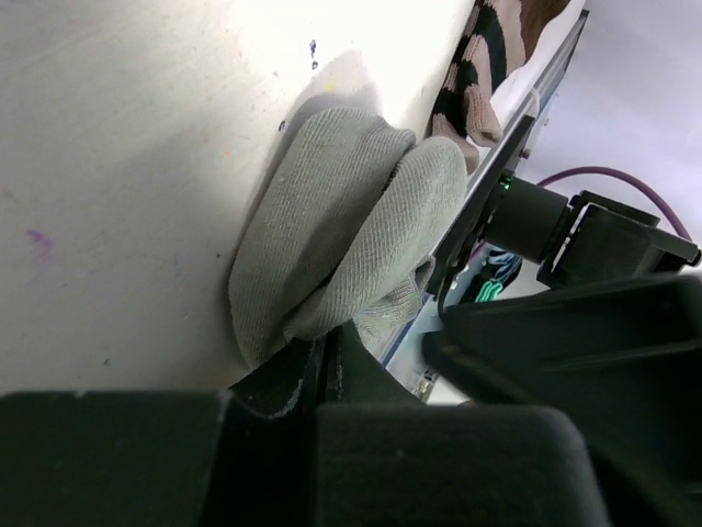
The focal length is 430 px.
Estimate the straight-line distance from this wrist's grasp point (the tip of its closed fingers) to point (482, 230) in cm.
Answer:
25.7

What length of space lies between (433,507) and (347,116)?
8.9 cm

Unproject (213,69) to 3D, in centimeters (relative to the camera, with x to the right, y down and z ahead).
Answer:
(-2.2, -3.2, 6.9)

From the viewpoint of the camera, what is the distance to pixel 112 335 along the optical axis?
7.6 centimetres

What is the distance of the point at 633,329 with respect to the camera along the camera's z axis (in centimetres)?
14.4

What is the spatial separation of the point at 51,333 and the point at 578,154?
70.3 centimetres

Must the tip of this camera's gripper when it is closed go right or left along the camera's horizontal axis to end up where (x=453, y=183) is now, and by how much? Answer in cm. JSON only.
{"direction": "right", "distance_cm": 3.5}

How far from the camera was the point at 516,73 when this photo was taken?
288 millimetres

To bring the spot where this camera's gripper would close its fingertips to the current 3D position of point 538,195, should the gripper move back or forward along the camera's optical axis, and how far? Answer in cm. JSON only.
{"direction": "forward", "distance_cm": 20.6}

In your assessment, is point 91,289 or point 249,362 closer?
point 91,289

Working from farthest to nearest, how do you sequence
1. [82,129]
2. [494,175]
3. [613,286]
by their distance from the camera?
[494,175] > [613,286] > [82,129]

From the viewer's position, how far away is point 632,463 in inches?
4.94

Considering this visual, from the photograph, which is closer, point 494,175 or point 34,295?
point 34,295

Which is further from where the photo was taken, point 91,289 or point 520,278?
point 520,278

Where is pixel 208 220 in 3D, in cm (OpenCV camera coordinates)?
(-2.8, -0.9, 8.5)

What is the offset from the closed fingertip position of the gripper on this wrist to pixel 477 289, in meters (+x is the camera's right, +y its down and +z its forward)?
(0.231, 0.023, 0.604)

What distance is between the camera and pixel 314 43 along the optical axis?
0.290ft

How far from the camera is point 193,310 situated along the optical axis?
0.09 m

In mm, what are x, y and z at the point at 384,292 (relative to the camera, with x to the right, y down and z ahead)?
(9, 7, 112)

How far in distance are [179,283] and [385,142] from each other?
0.06 metres

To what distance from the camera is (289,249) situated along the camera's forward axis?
0.326ft

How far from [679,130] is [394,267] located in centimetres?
59.9

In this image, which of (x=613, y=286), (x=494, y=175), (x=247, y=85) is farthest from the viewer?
(x=494, y=175)

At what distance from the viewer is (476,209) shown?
0.34 m

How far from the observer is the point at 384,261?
4.03 inches

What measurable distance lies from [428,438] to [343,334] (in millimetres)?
83

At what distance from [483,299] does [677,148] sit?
34.4cm
